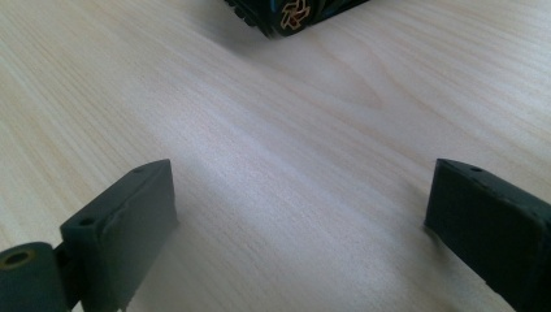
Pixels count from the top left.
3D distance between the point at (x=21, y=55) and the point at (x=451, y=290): 21 centimetres
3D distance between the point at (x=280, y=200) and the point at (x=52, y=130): 10 centimetres
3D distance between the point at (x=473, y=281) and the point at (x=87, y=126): 16 centimetres
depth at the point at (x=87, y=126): 12 centimetres
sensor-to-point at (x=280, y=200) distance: 10 centimetres
